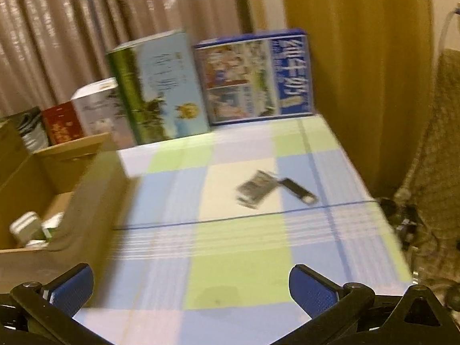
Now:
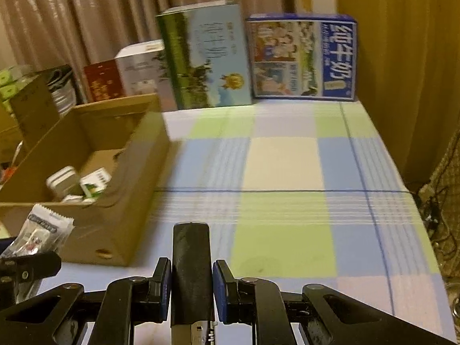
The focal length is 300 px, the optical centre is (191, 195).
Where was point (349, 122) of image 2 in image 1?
[308, 137]
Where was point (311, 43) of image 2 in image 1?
[262, 63]
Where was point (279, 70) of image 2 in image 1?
[233, 94]
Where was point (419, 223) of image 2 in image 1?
[386, 232]
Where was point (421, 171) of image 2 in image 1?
[394, 174]
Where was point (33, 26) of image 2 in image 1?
[1, 70]
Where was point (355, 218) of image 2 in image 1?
[316, 236]
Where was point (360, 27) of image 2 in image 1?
[312, 38]
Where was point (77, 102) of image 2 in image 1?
[47, 145]
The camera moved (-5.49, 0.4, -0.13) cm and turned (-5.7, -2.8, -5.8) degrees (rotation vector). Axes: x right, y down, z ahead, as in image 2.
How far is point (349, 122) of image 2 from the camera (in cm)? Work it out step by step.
Match in image 1: (308, 137)
Lens distortion: too large to triangulate
Depth by eye ≈ 62.9 cm
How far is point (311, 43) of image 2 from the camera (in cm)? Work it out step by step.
Match in image 1: (262, 63)
Lens distortion: too large to triangulate
Depth by eye ≈ 63.5 cm
